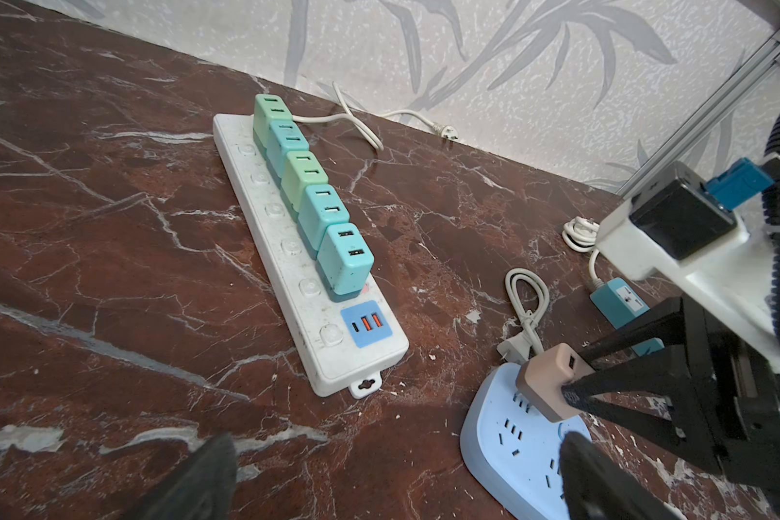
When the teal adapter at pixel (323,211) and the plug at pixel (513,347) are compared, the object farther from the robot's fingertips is the plug.
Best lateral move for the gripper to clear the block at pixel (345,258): right.
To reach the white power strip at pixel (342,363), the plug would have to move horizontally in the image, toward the left.
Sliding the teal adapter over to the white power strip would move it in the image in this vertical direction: down.
